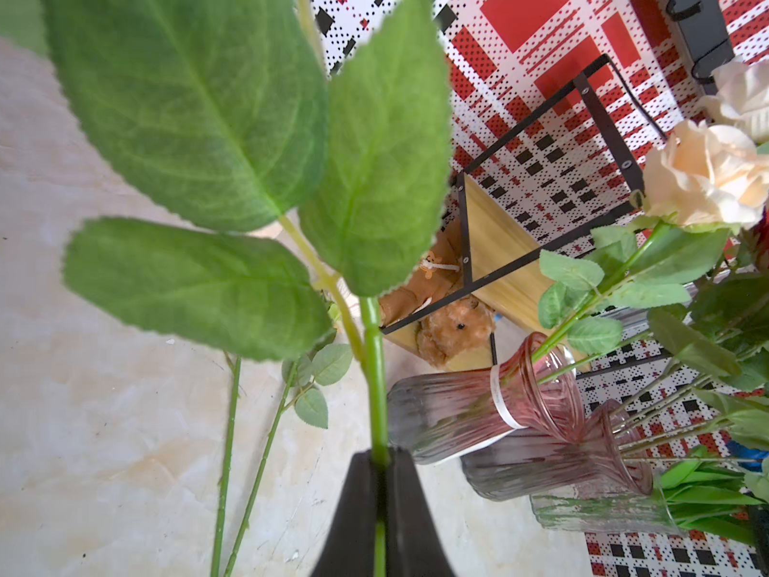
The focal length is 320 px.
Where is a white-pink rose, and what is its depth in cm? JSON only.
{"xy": [709, 179], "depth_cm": 17.9}
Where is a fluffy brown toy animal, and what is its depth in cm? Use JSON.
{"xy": [456, 329], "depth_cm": 47.5}
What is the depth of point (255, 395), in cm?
34.0
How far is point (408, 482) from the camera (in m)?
0.078
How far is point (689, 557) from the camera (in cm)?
56.2
